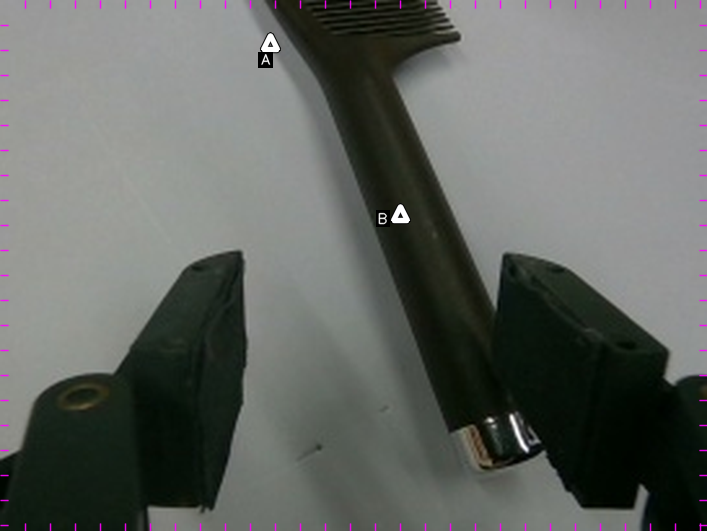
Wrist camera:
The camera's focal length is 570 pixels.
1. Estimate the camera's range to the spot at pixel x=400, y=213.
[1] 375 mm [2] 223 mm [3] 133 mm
3
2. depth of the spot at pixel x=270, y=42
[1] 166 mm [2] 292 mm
1
